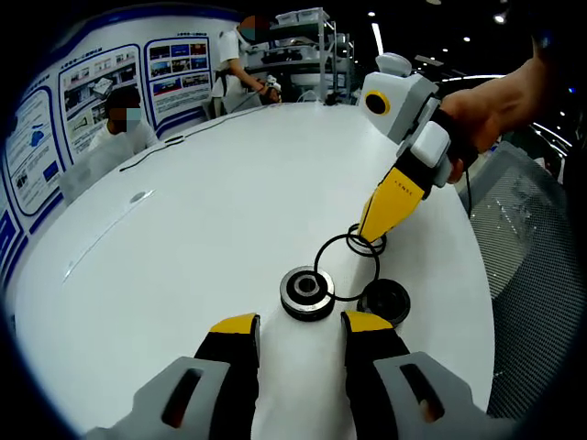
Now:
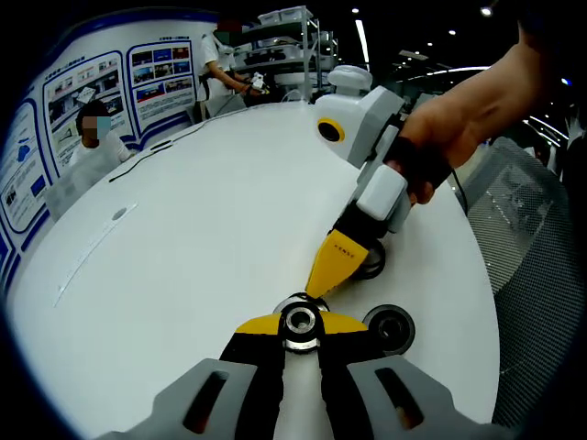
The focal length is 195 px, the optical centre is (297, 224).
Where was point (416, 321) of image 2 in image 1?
[413, 299]
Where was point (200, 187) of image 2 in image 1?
[218, 175]
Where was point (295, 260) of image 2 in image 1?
[305, 240]
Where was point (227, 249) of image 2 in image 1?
[244, 228]
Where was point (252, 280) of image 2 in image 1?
[265, 255]
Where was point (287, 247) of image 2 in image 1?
[298, 228]
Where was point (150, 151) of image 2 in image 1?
[164, 144]
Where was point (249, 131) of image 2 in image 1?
[265, 128]
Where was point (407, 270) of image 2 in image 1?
[406, 256]
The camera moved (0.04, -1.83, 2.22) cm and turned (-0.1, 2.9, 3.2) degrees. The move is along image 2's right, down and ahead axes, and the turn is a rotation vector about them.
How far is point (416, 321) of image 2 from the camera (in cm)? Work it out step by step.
In image 1: (413, 299)
Lens distortion: too large to triangulate
Depth ≈ 12.4 cm
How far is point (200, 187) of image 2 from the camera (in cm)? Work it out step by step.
In image 1: (218, 175)
Lens distortion: too large to triangulate
Depth ≈ 30.5 cm
